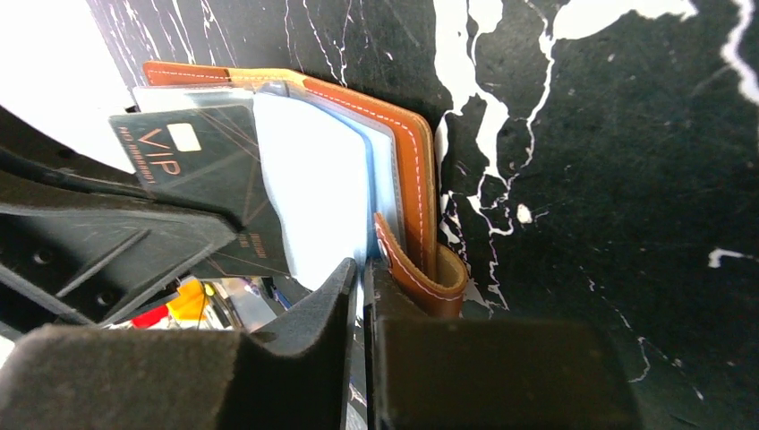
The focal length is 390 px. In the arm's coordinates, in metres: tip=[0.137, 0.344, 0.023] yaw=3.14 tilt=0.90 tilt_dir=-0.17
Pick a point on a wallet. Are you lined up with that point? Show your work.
Wallet: pixel (425, 266)
Going straight down, the gripper lands at: (378, 253)
Offset right in the picture: about 0.032 m
Offset up in the picture: about 0.026 m (measured parallel to the ground, though from here the point appears below the landing spot)
Picture right, in the arm's axes = (cos(yaw), sin(yaw)) = (cos(3.14), sin(3.14)) = (-1.000, 0.002)
Picture up, in the arm's axes = (-sin(yaw), cos(yaw)) = (-0.002, -1.000)
Move = offset right * picture right + offset up * picture up = 0.032 * (-1.000, 0.002) + 0.026 * (-0.002, -1.000) = (-0.032, -0.026) m
Goal = tip + move = (0.137, 0.344) + (-0.032, -0.026) = (0.105, 0.318) m
Length of the move = sqrt((-0.032)^2 + (-0.026)^2) = 0.041 m
Lined up (within 0.02 m)? 0.041 >= 0.02, so no
